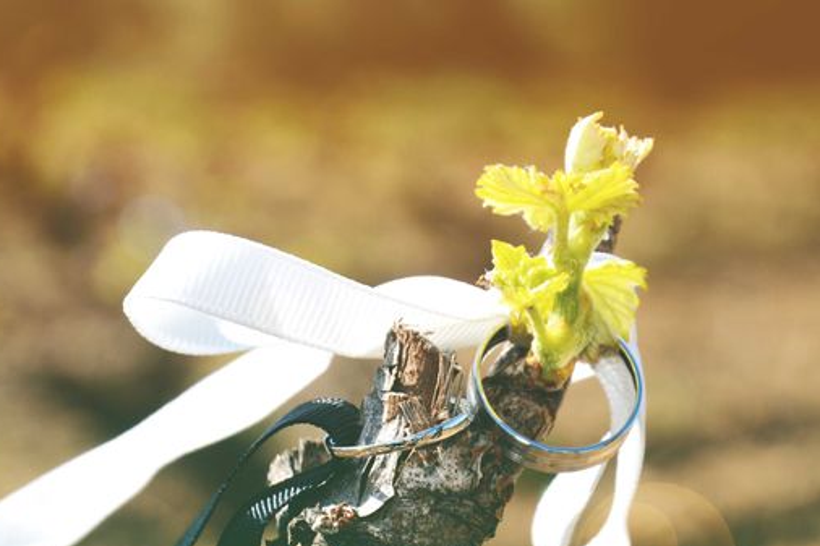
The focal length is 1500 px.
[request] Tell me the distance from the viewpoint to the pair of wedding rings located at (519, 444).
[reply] 18.1 cm.
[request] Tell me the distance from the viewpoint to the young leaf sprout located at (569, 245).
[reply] 17.6 cm.
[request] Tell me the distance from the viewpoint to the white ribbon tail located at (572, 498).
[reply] 20.9 cm.
